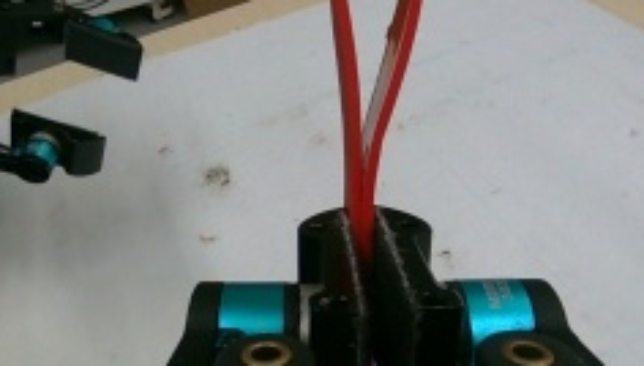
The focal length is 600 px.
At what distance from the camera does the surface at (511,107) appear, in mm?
412 millimeters

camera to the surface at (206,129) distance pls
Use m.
0.430 meters

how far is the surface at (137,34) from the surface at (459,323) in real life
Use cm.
199.0 centimeters

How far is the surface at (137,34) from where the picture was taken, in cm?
190.9 centimeters

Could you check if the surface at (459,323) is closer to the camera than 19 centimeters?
yep

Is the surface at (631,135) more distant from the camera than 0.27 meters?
yep

